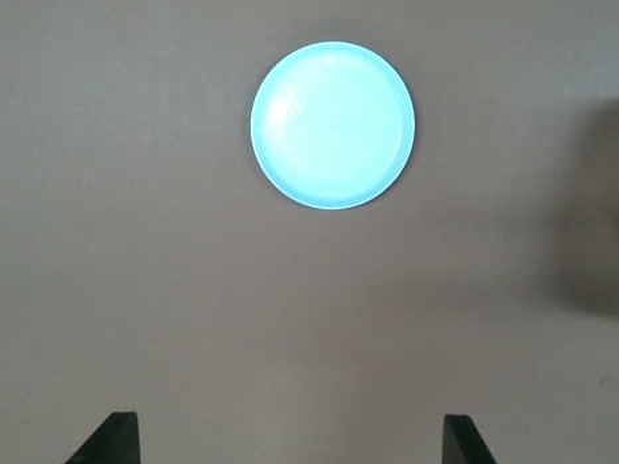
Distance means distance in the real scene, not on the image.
Kindly provide the distance between the point at (444, 146) and the point at (520, 148). Reply in plain English. Answer: ~8.7cm
Please tell me the depth of the point at (603, 63) as seen from the camera. Reply in plain English. Answer: 56.8cm.
distance from camera to the point at (510, 7)? Reply in plain English. Answer: The camera is 56.6cm from the point at (510, 7).
Say the depth of the point at (444, 146). Reply in plain English. Answer: 59.7cm or so.
Are the camera and the point at (520, 148) separated by more than 100cm? Yes or no? Answer: no
Is the point at (408, 119) less than 96cm away from where the picture was taken? Yes or no? Answer: yes
If I'm looking through this camera, how far away is the point at (492, 403)? Reply in plain English. Answer: I'd say 64.4cm.
